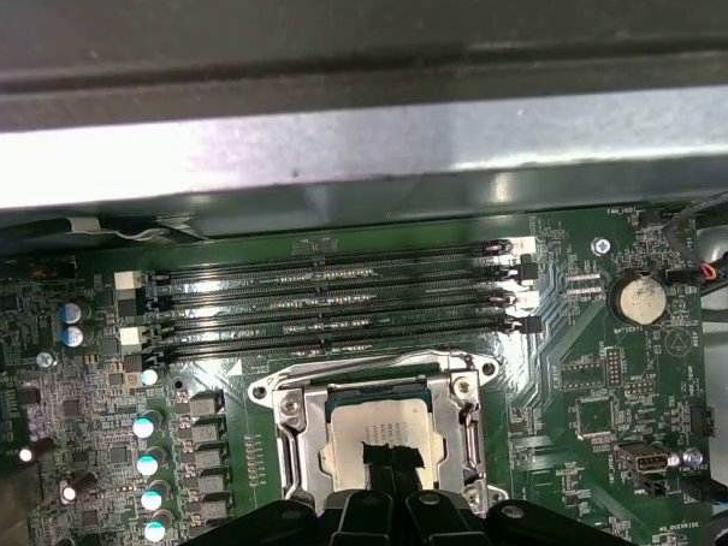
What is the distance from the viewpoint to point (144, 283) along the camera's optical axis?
177mm

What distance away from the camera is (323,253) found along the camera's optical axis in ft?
0.633

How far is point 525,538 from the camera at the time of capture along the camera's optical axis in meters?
0.099

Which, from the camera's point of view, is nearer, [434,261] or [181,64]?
[181,64]

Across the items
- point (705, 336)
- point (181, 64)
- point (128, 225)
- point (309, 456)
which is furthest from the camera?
point (705, 336)

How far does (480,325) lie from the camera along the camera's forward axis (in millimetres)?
197

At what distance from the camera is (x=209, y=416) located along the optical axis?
0.628 feet

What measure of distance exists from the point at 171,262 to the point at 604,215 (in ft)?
0.592

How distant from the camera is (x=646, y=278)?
7.76 inches

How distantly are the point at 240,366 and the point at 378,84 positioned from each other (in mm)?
166

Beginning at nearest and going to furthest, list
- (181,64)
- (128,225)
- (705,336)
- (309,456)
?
1. (181,64)
2. (128,225)
3. (309,456)
4. (705,336)

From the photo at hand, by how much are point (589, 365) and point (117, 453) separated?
7.85 inches

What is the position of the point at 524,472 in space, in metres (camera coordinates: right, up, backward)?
(0.068, -0.085, -0.201)

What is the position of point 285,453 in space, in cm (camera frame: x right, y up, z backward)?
(-3.1, -7.3, -19.0)

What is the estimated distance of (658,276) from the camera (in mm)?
201

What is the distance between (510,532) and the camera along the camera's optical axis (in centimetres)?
10.1

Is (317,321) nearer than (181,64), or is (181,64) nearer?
(181,64)

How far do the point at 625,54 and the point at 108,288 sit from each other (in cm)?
19.4

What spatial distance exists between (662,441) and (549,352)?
0.066m

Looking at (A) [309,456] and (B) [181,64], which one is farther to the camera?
(A) [309,456]

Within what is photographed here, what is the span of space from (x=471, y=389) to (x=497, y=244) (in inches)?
2.34

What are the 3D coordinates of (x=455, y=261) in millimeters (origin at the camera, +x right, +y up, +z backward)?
(37, 5, -195)

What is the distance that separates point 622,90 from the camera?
4.6cm
